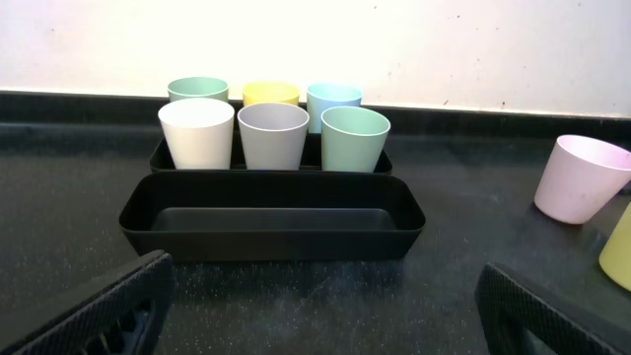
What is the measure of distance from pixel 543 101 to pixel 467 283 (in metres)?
0.42

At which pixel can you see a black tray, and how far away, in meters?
[271, 232], 0.268 meters

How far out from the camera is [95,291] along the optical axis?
0.235 ft

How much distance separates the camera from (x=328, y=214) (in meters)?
0.35

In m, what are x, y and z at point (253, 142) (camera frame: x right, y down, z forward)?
(-0.059, -0.039, 0.343)

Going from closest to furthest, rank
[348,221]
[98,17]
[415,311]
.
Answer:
[415,311] < [348,221] < [98,17]

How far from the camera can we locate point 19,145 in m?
0.43

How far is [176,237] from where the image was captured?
26.3 cm

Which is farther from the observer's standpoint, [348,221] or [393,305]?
[348,221]

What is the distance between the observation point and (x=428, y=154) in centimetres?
50.6

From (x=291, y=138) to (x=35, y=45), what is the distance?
0.40 metres

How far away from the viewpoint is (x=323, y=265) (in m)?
0.29

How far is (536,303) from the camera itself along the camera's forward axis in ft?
0.23

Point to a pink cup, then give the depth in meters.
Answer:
(582, 177), 0.349 meters

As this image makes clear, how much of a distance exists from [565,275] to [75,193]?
0.51m

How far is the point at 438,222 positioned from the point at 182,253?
0.27m

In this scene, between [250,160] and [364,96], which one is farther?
[364,96]

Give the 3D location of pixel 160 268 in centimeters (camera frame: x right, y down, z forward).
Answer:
(-4.3, 2.6, 9.2)

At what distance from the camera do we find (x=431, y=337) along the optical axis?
239mm
